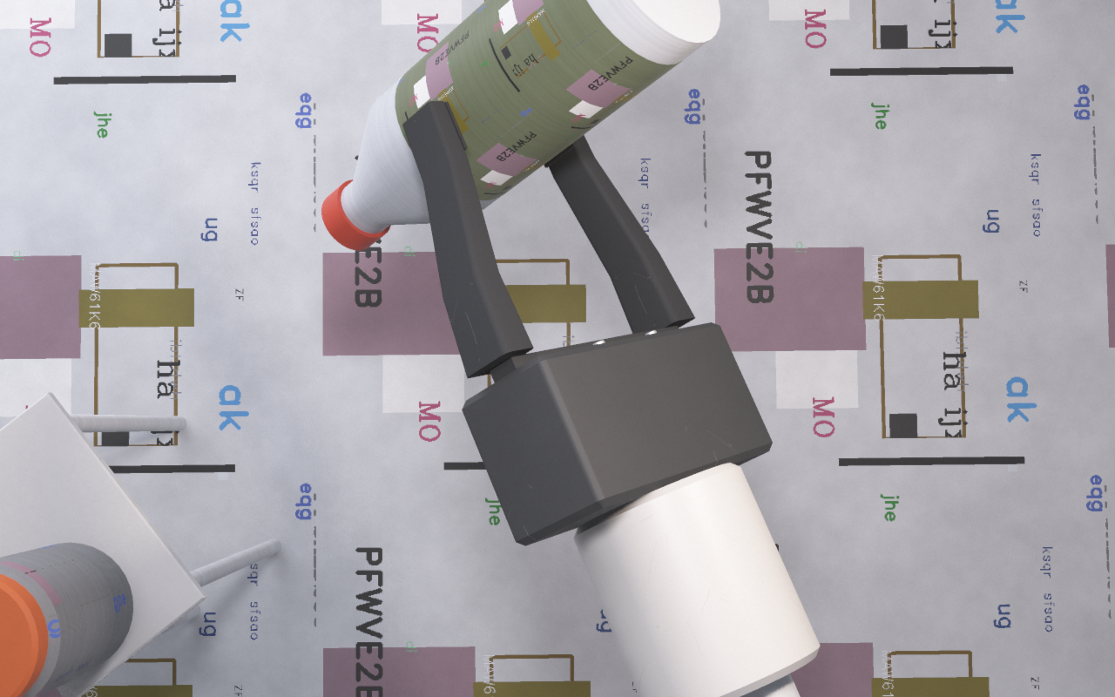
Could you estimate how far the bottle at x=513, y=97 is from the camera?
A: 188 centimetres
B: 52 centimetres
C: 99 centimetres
B
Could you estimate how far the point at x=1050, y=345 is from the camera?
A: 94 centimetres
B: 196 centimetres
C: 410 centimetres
A
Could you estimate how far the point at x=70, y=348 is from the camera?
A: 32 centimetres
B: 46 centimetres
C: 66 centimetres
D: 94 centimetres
D
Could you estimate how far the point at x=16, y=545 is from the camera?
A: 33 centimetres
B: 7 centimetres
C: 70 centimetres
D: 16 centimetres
C
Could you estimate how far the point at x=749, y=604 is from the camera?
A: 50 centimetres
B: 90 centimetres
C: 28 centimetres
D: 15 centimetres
A
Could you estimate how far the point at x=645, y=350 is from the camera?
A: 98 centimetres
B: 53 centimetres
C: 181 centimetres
B
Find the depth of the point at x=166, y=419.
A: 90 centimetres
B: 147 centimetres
A
